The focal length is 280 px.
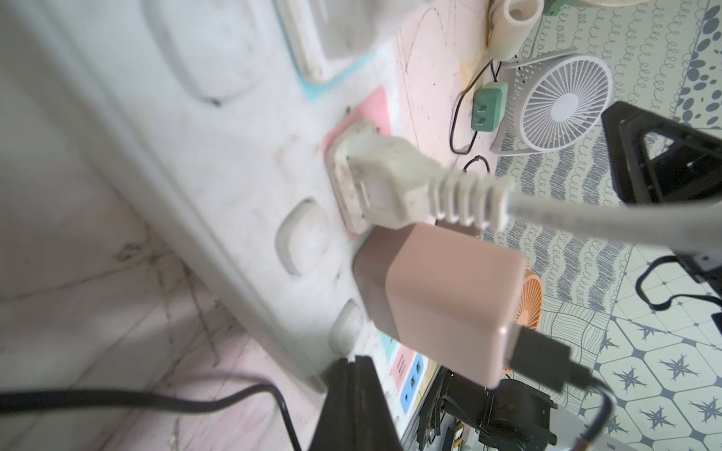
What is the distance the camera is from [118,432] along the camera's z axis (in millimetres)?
70

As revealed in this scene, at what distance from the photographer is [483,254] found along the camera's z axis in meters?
0.09

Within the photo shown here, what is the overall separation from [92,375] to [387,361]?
10.9cm

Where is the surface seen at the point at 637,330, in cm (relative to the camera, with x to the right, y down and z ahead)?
(56.4, 20.1, 58.3)

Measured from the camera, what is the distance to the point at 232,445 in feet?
0.34

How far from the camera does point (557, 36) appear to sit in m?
0.57

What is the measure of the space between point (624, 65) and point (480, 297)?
0.70 m

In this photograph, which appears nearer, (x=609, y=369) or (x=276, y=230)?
(x=276, y=230)

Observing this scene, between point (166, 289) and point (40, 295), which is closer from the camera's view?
point (40, 295)

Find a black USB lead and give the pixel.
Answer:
(540, 356)

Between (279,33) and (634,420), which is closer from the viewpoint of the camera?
(279,33)

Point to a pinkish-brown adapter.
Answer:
[447,301]

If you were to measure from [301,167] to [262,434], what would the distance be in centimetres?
11.3

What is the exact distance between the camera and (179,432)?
0.09 meters

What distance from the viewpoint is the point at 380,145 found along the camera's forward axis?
7.5cm

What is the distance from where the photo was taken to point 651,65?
0.51m

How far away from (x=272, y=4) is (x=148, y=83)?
0.082 ft

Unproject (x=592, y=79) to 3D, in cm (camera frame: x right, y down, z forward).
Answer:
(32.5, -19.3, 39.1)

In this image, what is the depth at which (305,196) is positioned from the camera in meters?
0.07
